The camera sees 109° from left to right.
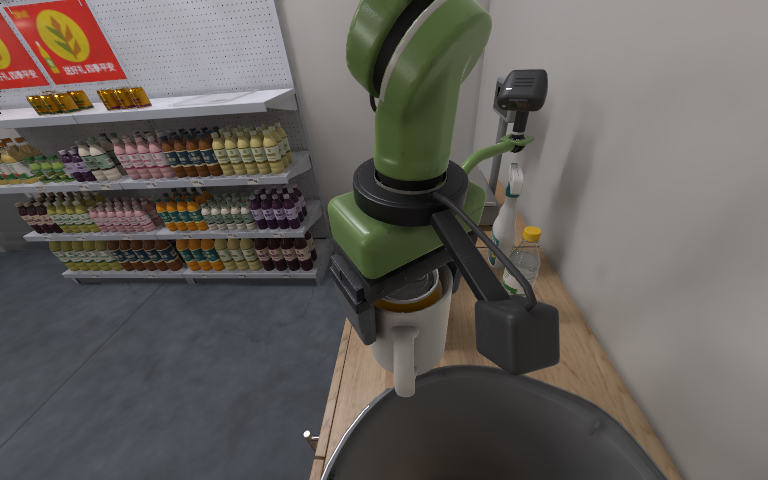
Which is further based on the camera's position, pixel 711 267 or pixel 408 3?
pixel 711 267

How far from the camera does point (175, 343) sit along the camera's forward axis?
1.668 meters

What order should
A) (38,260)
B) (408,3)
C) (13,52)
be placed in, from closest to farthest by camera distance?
(408,3), (13,52), (38,260)

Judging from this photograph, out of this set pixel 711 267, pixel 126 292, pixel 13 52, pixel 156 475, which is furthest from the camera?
pixel 126 292

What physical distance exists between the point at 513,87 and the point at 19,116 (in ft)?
7.859

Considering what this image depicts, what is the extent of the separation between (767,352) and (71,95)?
248.0cm

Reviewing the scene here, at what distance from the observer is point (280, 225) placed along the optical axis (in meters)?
1.692

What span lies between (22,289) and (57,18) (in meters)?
2.062

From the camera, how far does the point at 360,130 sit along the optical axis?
1740 mm

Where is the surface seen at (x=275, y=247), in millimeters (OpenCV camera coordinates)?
(-712, 49, 1810)

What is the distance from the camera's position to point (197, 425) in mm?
1290

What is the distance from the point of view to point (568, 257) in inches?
27.23

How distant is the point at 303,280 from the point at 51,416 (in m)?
1.370

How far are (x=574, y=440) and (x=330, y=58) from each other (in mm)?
1799

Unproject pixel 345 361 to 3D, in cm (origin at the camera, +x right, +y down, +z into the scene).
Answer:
(-8.1, 25.7, 58.3)

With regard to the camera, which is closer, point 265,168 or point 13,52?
point 265,168

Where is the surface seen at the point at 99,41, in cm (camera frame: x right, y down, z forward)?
(-156.0, -108.9, 151.4)

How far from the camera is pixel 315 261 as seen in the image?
199.4cm

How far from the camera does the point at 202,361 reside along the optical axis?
155.7cm

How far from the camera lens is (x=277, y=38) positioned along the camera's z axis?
4.749 feet

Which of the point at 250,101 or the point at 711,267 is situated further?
the point at 250,101

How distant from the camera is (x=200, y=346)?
5.373ft

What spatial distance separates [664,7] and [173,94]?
2152 millimetres
